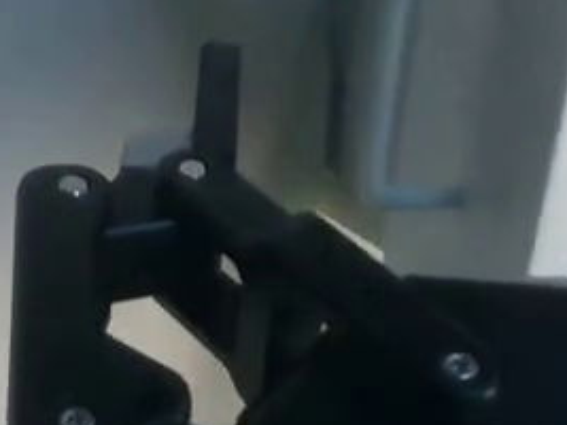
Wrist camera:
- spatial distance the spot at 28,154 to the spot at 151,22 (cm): 7.4
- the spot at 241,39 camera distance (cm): 56.5
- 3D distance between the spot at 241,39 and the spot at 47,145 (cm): 9.9
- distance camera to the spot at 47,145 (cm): 52.5
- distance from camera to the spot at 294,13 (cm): 57.7
